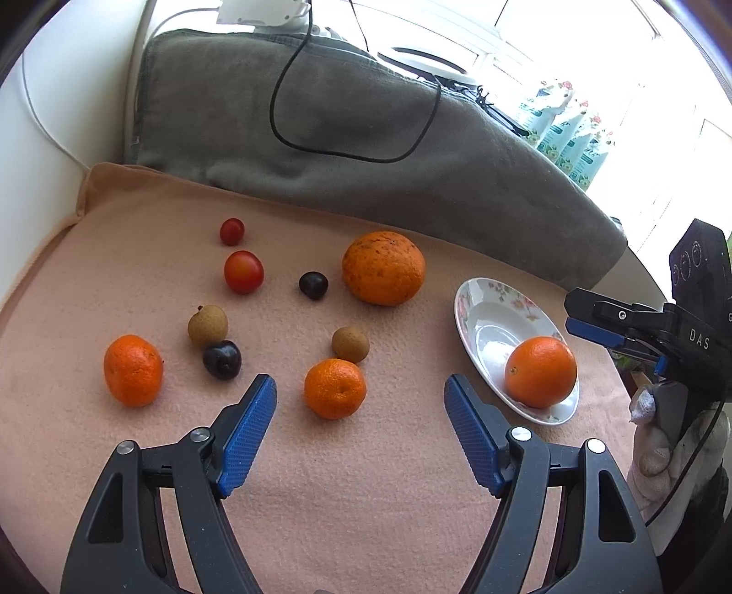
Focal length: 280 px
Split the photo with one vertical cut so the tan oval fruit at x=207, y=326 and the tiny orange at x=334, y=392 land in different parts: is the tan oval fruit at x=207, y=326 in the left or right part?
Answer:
left
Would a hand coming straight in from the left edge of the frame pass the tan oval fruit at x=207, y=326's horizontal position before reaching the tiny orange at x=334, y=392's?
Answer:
yes
